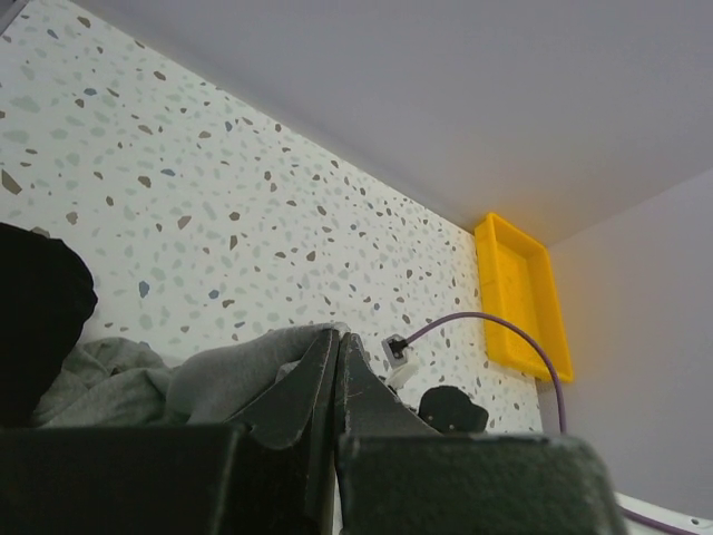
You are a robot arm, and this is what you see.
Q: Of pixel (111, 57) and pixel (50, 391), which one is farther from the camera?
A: pixel (111, 57)
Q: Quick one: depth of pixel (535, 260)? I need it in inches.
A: 46.3
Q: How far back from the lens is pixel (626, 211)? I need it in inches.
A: 40.6
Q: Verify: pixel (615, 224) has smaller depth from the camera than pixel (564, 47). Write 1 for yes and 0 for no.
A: 0
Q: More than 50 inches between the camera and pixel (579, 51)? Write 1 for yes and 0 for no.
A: 0
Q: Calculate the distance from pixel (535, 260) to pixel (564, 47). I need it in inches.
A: 23.6
